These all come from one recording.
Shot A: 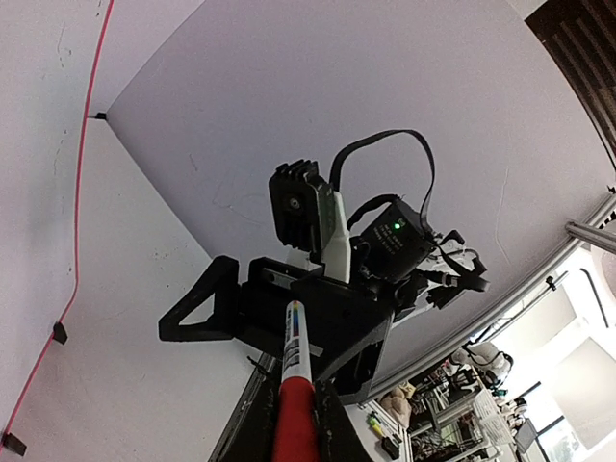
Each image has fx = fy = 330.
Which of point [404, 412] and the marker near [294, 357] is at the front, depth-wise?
The marker near [294, 357]
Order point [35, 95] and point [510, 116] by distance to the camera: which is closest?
Point [35, 95]
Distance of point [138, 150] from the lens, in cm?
Approx. 80.0 cm
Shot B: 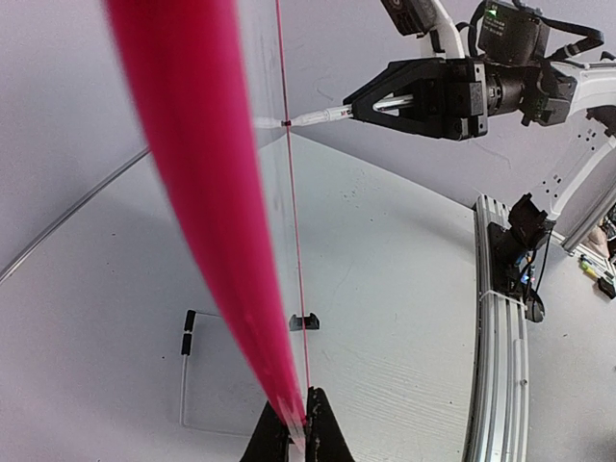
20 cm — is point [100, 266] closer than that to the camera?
No
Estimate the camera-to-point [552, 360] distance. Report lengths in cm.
Approx. 43.0 cm
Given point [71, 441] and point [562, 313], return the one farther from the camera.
Point [562, 313]
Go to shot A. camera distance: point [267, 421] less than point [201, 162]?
Yes
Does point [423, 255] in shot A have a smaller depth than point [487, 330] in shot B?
Yes
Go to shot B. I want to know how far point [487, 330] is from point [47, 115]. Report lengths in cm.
Approx. 78.2 cm
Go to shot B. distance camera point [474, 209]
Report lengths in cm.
Approx. 69.1 cm
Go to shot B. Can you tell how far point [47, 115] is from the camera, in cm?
Approx. 38.3 cm
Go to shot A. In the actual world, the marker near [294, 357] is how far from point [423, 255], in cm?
Approx. 18.2 cm
